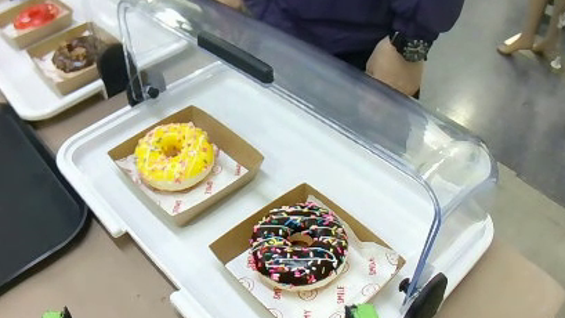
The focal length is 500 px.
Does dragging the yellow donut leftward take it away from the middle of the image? yes
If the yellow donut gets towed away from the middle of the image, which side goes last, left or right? right
